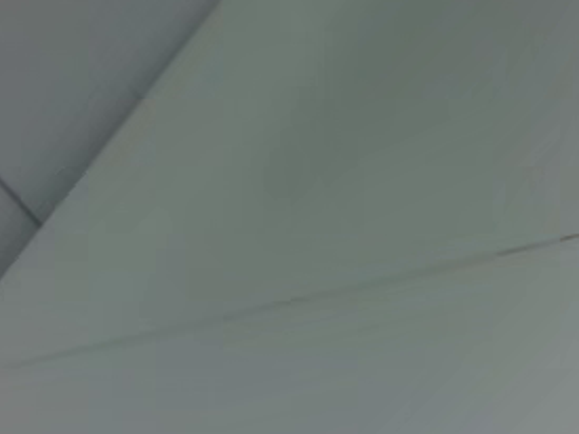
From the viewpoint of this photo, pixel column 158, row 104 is 113 cm away.
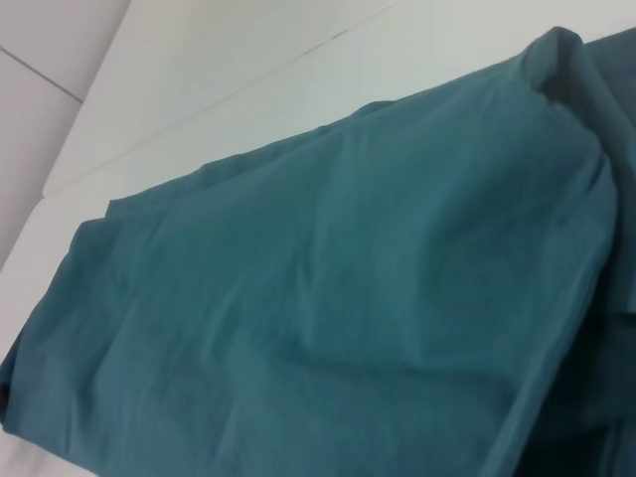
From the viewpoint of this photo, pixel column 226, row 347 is 35 cm away.
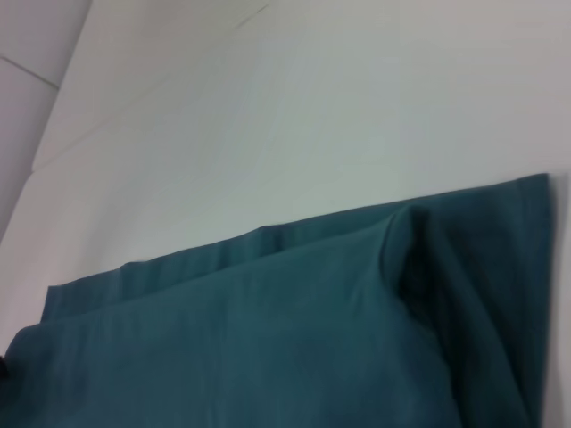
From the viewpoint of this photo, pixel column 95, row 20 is 102 cm away.
